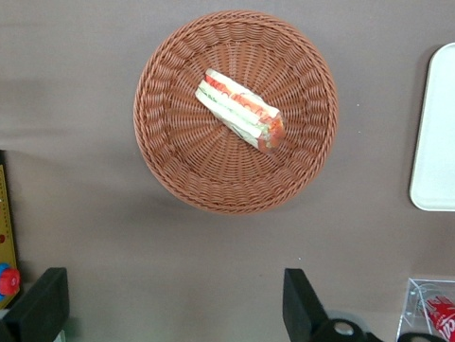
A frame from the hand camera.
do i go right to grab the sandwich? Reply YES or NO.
YES
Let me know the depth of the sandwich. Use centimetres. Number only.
48.0
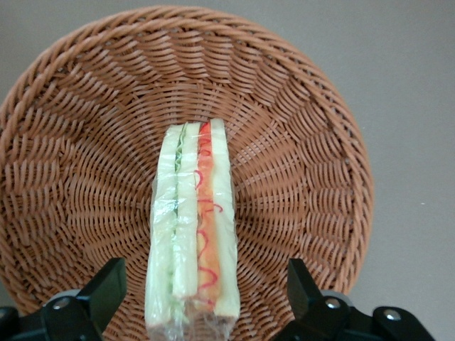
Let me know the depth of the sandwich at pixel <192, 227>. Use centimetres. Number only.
15.8
